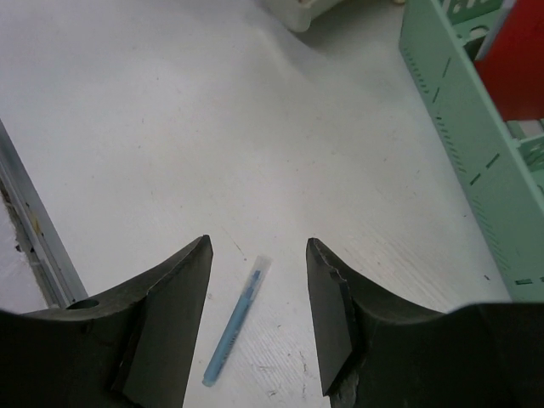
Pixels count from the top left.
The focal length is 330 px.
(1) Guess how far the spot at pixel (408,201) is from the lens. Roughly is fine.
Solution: 11in
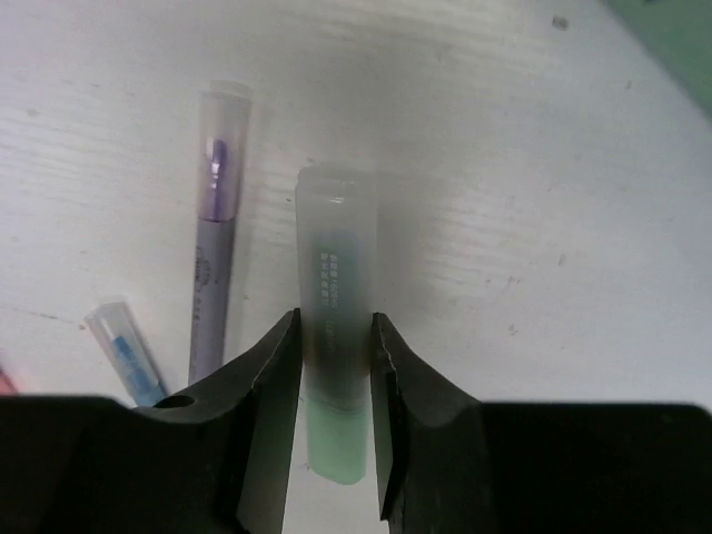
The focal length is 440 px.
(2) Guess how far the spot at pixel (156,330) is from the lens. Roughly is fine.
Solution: 7in
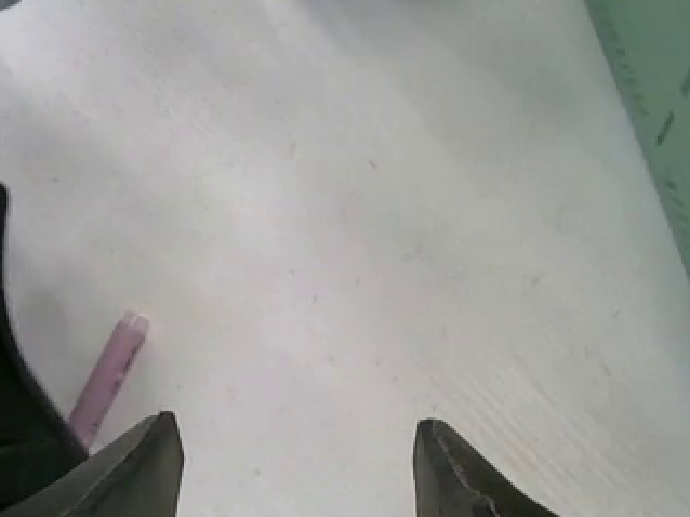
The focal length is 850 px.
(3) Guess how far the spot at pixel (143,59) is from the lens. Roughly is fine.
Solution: 14in
